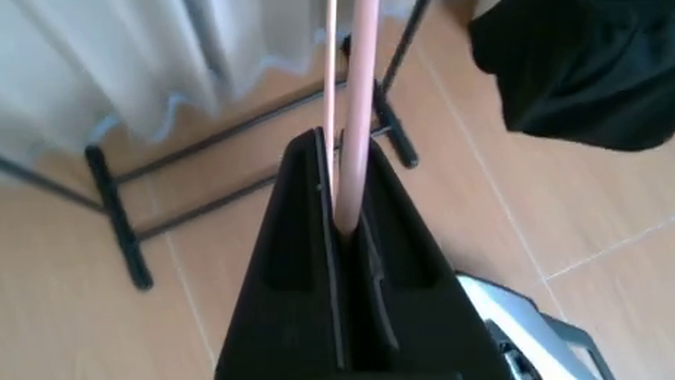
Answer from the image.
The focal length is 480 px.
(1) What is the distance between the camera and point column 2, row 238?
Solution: 1173 mm.
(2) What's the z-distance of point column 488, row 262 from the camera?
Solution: 1268 mm.
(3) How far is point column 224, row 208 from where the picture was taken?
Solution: 1237 mm.
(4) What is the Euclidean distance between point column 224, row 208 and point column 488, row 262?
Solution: 691 mm.
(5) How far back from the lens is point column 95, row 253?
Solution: 1183 mm.
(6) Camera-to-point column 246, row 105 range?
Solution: 1298 mm.
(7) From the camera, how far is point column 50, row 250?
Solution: 1175 mm.
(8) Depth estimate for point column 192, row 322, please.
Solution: 1170 mm.
